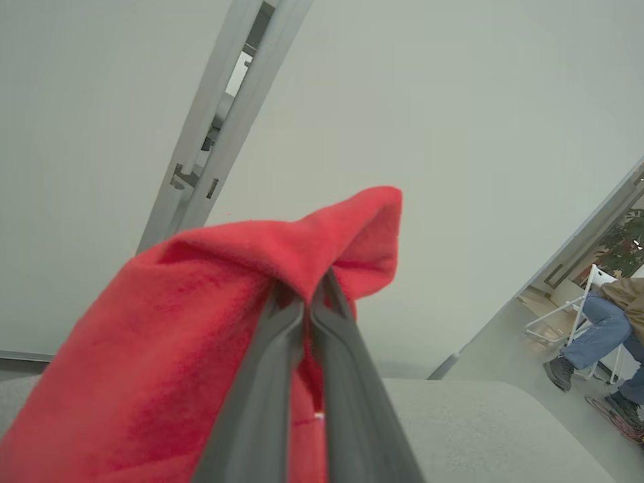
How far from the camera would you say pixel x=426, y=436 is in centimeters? Approximately 45.3 cm.
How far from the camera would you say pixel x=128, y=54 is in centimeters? Approximately 37.6 cm.
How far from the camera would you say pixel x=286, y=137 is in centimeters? Approximately 50.9 cm.
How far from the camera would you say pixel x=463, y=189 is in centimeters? Approximately 70.5 cm.
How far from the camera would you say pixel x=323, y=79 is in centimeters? Approximately 47.8 cm.
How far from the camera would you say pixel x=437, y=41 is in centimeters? Approximately 50.5 cm.
